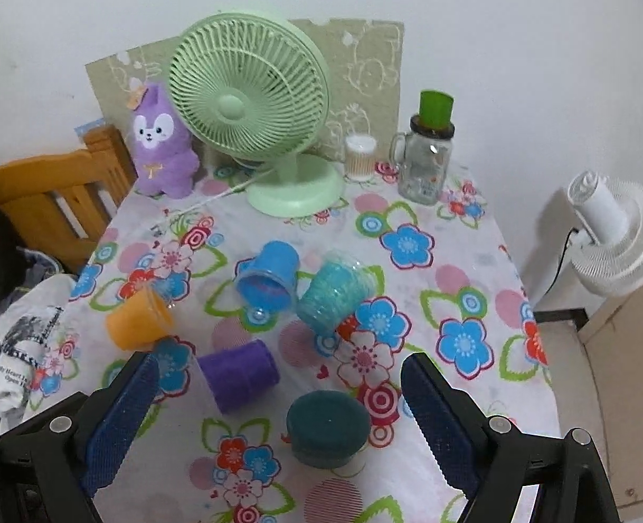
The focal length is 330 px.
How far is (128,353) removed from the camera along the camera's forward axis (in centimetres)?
35.9

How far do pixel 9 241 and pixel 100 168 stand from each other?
52.9cm

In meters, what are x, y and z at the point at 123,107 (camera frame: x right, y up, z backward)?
(-0.390, 0.319, -0.515)

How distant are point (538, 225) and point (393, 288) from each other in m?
0.625

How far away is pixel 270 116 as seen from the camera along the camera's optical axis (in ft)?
1.131

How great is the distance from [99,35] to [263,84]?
0.420 meters

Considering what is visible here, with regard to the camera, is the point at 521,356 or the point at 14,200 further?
the point at 14,200

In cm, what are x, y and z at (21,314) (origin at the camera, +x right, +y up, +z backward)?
(-66.9, -11.9, -49.0)

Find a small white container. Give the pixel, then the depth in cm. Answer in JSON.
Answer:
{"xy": [361, 157], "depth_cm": 54.3}

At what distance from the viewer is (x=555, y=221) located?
0.744 m

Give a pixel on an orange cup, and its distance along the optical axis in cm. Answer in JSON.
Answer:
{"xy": [140, 320], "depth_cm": 33.2}

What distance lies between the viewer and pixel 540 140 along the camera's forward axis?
0.572 m

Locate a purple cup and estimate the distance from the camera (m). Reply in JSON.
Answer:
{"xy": [240, 373], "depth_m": 0.293}

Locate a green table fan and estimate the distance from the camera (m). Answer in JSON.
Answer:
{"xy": [251, 106], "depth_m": 0.336}

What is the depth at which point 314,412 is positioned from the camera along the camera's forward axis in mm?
223

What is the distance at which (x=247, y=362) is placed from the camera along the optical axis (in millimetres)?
302

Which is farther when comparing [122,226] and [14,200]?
[14,200]

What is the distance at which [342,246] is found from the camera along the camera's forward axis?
0.479 metres

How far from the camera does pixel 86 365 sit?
1.119ft

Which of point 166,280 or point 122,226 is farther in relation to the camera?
point 122,226

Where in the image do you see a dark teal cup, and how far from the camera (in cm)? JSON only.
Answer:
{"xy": [327, 429], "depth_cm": 21.5}

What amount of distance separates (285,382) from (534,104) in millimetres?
693

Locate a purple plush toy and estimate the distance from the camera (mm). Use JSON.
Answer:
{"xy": [163, 149], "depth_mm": 500}
